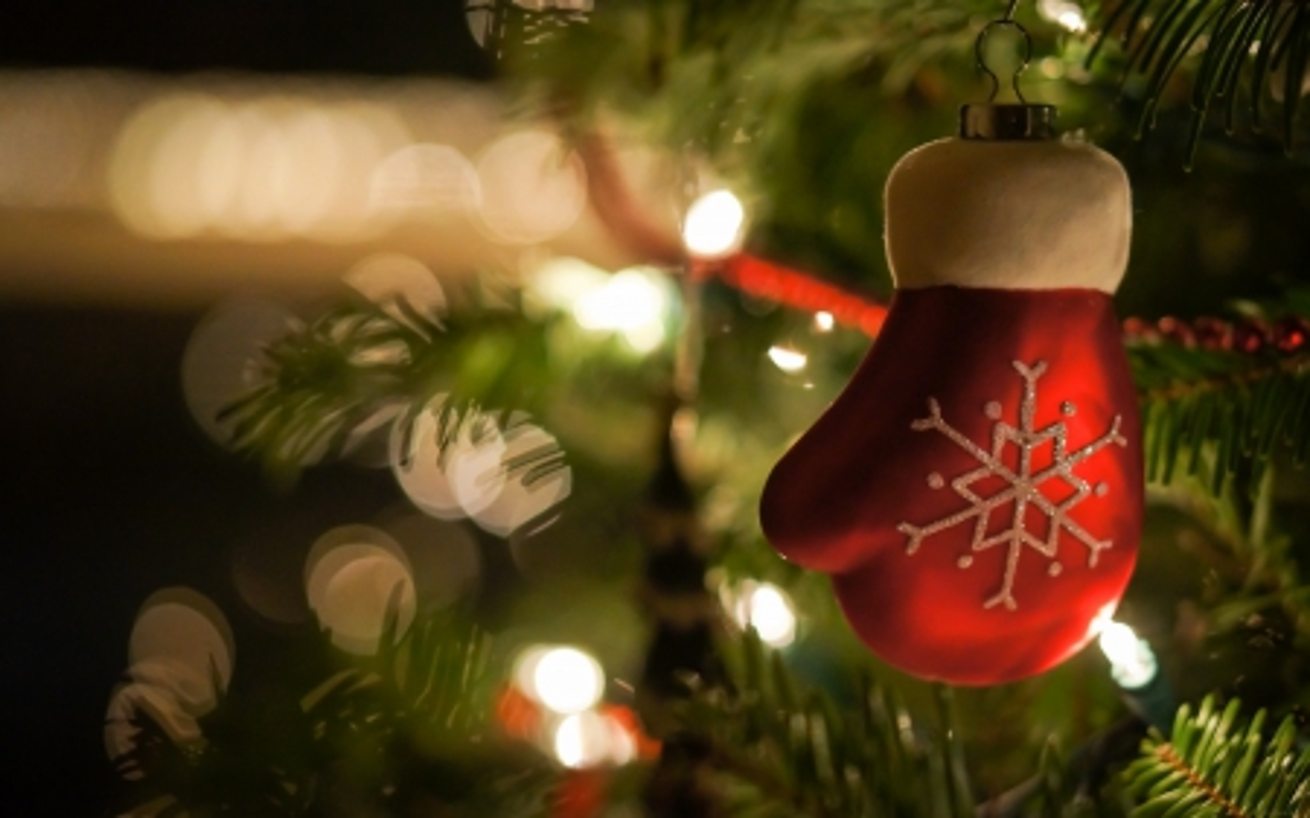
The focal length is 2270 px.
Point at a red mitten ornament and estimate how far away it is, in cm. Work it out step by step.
Pixel: (982, 414)
Edge pixels: (941, 676), (1034, 106)
Apparent size = √((1034 - 941)² + (676 - 106)²) = 578 px
Physical size ≈ 9.2 cm
Distance from the camera = focal length · physical size / apparent size = 2270 · 9.2 / 578 = 36.1 cm
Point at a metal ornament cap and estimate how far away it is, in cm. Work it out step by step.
Pixel: (1008, 123)
Edge pixels: (962, 123), (1052, 123)
Apparent size = 1052 - 962 = 90 px
Physical size ≈ 1.5 cm
Distance from the camera = focal length · physical size / apparent size = 2270 · 1.5 / 90 = 37.8 cm
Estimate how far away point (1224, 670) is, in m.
0.439
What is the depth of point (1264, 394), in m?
0.399
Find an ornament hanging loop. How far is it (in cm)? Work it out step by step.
Pixel: (1023, 62)
Edge pixels: (1011, 4), (1020, 103)
Apparent size = √((1020 - 1011)² + (103 - 4)²) = 99 px
Physical size ≈ 1.6 cm
Distance from the camera = focal length · physical size / apparent size = 2270 · 1.6 / 99 = 36.7 cm
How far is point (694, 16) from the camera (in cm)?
43.9
